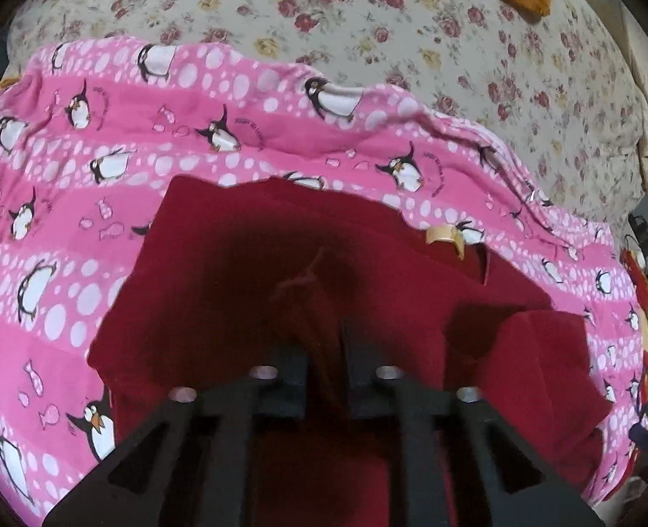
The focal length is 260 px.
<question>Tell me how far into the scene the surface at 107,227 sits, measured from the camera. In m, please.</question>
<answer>0.147m</answer>
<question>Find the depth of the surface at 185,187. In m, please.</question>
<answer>0.158m</answer>
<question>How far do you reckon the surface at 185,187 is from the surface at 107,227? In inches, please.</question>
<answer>2.9in</answer>
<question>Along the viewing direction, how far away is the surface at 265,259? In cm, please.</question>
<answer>14.2cm</answer>
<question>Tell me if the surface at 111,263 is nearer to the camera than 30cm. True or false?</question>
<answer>true</answer>
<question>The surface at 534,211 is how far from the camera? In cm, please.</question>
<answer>28.1cm</answer>
